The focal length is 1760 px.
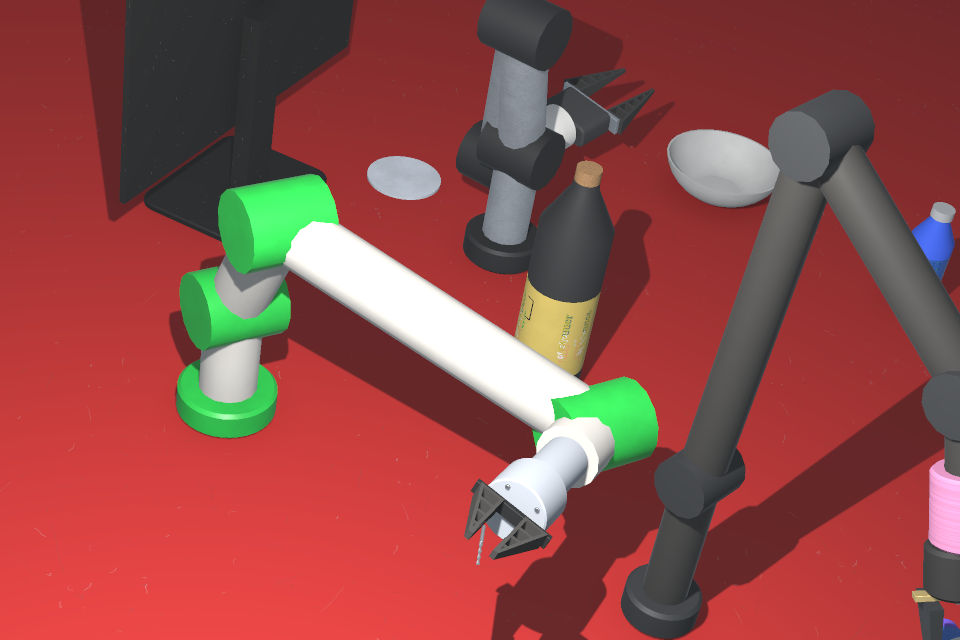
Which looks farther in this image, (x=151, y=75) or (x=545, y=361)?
(x=151, y=75)

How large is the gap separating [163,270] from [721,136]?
87.4 centimetres

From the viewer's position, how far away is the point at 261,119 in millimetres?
2277

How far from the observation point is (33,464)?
6.227ft

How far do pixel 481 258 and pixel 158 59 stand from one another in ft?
1.669

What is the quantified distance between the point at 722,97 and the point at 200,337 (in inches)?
46.21

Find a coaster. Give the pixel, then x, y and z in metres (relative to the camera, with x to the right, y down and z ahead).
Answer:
(403, 178), at (-0.107, -0.197, 2.449)

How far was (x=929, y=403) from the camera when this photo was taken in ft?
4.985

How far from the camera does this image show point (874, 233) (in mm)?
1484

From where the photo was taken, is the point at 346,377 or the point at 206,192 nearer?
the point at 346,377

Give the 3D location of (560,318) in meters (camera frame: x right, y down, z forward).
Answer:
(0.093, -0.002, 2.032)

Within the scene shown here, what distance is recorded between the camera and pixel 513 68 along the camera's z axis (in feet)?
6.934

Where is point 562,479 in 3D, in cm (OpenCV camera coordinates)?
(7.7, 14.9, 164.4)

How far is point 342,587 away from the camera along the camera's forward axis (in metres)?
1.824

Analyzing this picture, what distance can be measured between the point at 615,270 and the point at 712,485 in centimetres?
68.5

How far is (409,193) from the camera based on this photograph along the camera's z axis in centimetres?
242.2

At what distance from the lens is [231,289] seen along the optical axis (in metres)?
1.849

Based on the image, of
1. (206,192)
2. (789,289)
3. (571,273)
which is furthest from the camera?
(206,192)

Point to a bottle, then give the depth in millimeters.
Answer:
[567, 271], 1991 millimeters
